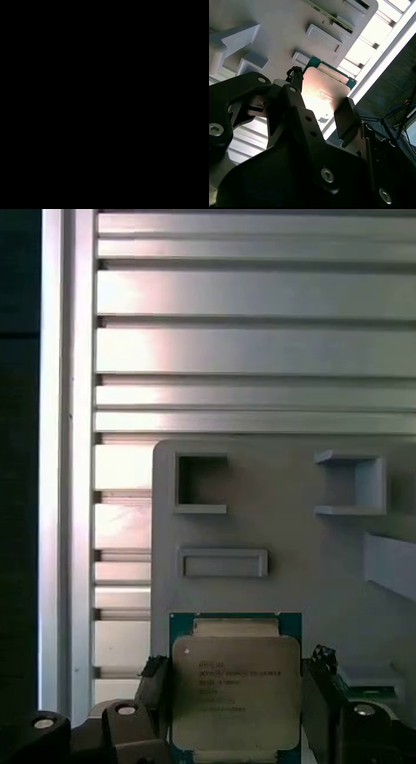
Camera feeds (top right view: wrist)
The distance between the camera and point (x=407, y=171) comes out to 10 cm.
The distance between the camera and the cpu near (x=326, y=86) comes out to 15 cm.
The distance between the camera and point (x=220, y=129) comes out to 7 cm.
The distance between the camera and point (x=335, y=121) comes out to 15 cm.
The distance between the camera and point (x=401, y=66) comes out to 116 cm.
